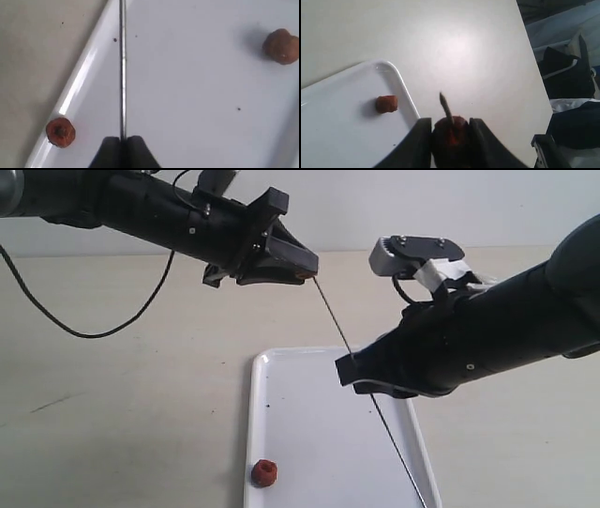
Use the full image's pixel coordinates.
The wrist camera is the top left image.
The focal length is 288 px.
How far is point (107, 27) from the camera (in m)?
0.273
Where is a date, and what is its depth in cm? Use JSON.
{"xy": [61, 133], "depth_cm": 25.1}
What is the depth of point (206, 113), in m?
0.228
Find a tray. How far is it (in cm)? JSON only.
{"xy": [197, 123], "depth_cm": 22.8}
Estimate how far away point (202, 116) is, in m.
0.228
